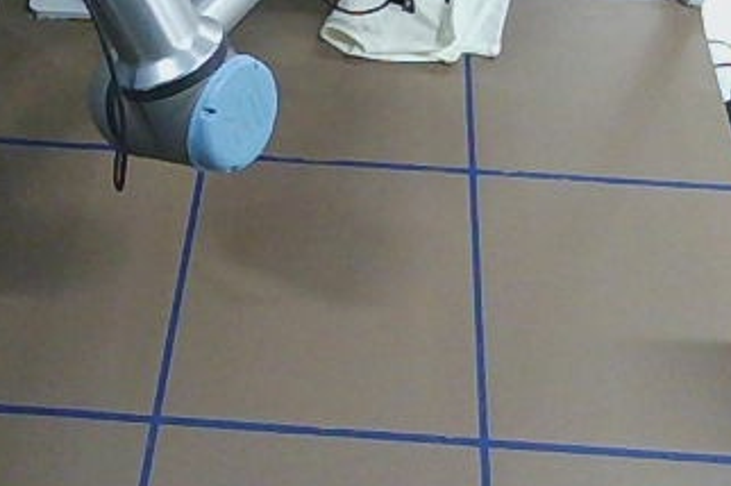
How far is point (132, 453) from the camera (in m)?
0.999
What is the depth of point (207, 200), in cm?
120.2
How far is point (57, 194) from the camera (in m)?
1.213
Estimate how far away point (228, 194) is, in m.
1.213
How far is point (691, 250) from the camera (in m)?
1.157
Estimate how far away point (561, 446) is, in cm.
100.3
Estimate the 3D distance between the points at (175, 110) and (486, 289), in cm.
53.2
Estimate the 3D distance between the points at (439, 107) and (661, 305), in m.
0.433
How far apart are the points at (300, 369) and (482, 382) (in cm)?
22.8
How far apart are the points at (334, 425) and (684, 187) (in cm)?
62.4
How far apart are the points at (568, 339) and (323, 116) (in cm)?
48.8
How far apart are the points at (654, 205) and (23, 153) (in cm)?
92.9
